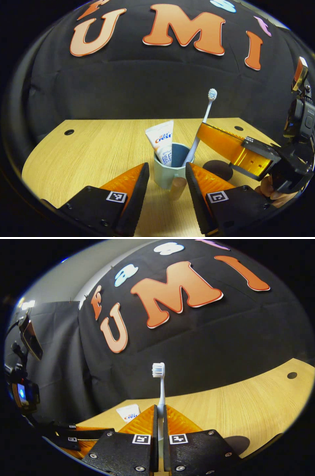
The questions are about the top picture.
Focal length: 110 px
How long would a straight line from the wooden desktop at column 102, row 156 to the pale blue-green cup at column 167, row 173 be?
About 25.7 centimetres apart.
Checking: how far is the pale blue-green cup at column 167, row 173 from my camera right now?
Estimated at 18.2 centimetres.
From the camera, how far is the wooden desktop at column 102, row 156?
Maybe 32.7 centimetres.
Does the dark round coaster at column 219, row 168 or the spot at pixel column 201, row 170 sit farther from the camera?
The dark round coaster at column 219, row 168 is more distant.
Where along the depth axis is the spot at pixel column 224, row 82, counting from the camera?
The spot at pixel column 224, row 82 sits about 46.8 centimetres away.
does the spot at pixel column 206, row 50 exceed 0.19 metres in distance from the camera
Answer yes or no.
yes
